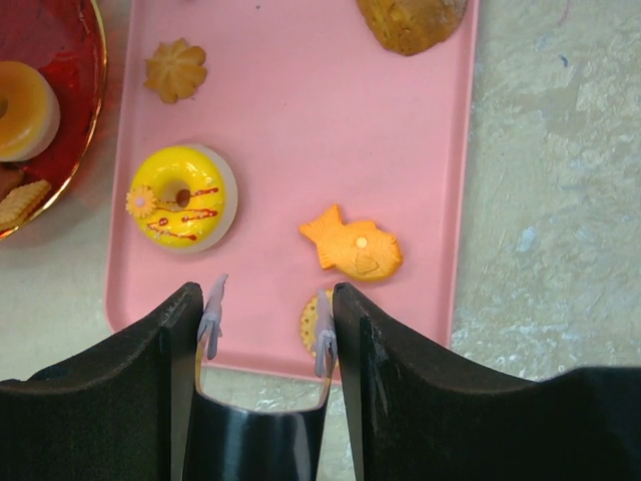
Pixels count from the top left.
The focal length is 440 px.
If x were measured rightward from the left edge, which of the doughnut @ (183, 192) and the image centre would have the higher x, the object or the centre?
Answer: the centre
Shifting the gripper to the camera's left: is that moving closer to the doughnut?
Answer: yes
